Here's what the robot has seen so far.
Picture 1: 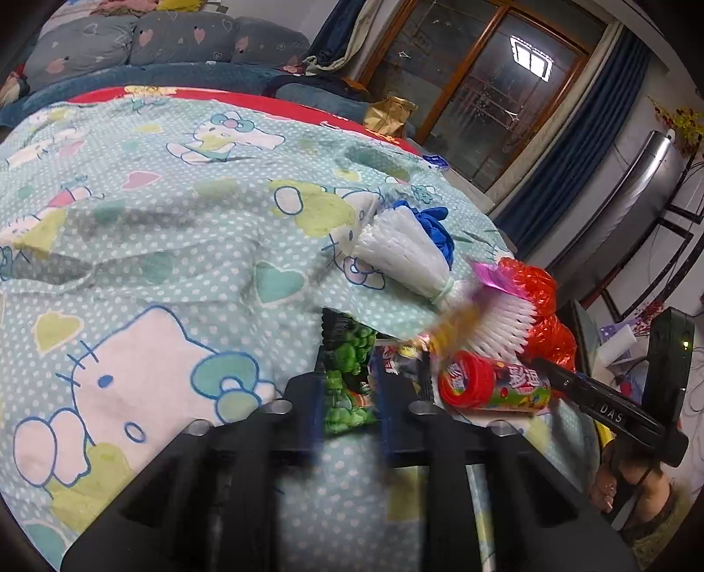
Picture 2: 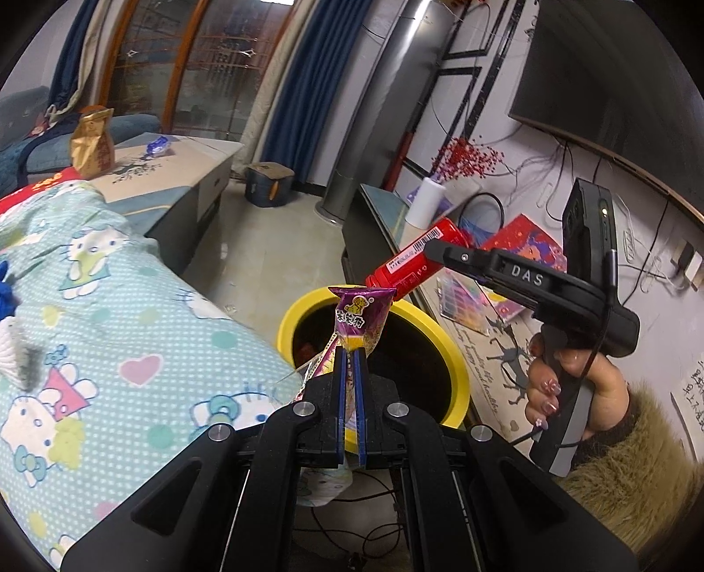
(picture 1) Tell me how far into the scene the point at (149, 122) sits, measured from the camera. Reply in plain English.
Measured from the camera, the point at (149, 122) is 7.5 in away.
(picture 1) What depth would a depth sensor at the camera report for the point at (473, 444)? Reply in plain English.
By my estimate, the point at (473, 444) is 2.6 in from the camera.
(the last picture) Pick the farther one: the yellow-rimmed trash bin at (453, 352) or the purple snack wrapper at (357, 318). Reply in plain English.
Between the yellow-rimmed trash bin at (453, 352) and the purple snack wrapper at (357, 318), the greater distance from the camera belongs to the yellow-rimmed trash bin.
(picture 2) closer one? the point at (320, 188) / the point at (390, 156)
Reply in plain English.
Between the point at (320, 188) and the point at (390, 156), the one that comes first in depth is the point at (390, 156).
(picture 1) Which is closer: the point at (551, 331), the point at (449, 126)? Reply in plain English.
Of the point at (551, 331) and the point at (449, 126), the shallower in depth is the point at (551, 331).
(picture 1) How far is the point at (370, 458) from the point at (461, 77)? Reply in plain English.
As the crow flies, the point at (370, 458) to the point at (461, 77) is 102.6 in.
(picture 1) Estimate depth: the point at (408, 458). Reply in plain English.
By my estimate, the point at (408, 458) is 2.6 in from the camera.
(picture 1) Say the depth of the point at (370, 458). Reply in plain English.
The point at (370, 458) appears at a camera distance of 4.0 in.
